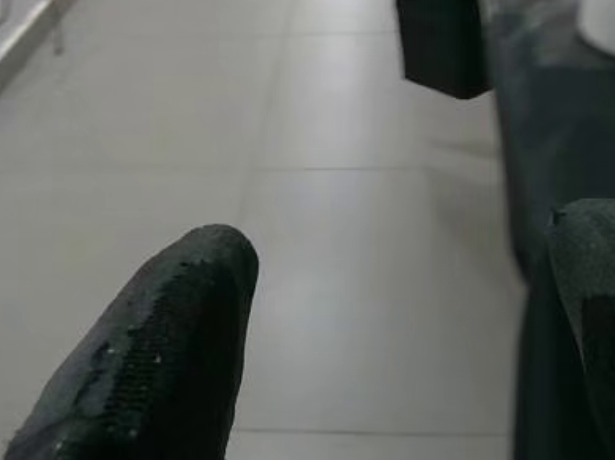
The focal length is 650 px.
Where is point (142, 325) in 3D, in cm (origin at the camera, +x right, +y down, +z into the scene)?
(-1.8, 1.0, 7.3)

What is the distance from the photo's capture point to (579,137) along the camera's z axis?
26.4 cm

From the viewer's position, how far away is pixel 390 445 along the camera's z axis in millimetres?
859

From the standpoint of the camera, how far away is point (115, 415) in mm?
63

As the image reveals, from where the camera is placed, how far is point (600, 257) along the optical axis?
8.0 cm

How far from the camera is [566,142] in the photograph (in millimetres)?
264

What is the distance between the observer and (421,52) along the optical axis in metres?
0.975

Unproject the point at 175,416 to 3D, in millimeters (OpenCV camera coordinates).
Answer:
(-14, 19, 69)

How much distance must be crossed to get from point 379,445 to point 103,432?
0.850 m

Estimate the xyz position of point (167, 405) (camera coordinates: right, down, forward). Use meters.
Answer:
(-0.014, 0.018, 0.067)

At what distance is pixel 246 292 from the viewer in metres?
0.098

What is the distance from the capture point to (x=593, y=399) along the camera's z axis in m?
0.085

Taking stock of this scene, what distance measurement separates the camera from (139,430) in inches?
2.49
